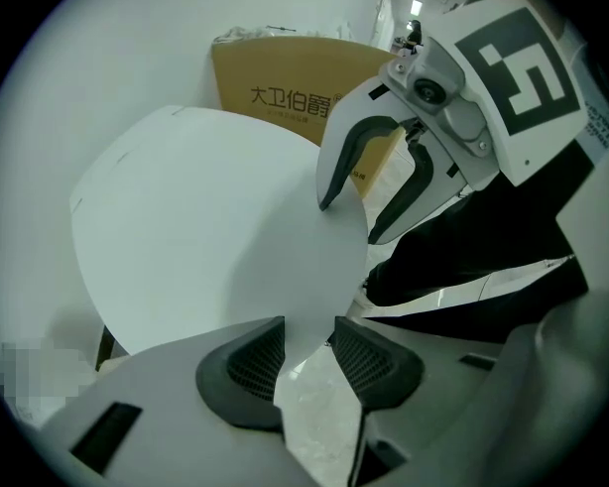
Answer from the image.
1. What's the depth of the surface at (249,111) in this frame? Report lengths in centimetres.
The camera is 52.8 cm from the surface at (249,111).
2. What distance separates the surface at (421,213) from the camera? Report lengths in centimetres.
About 9.6 cm from the camera.
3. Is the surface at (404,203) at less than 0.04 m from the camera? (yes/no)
No.
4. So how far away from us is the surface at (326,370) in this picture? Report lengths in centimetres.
About 50.0 cm from the camera.
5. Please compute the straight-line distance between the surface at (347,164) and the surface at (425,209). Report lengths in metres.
Approximately 0.069 m.
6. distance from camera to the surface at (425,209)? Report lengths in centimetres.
Its depth is about 9.3 cm.
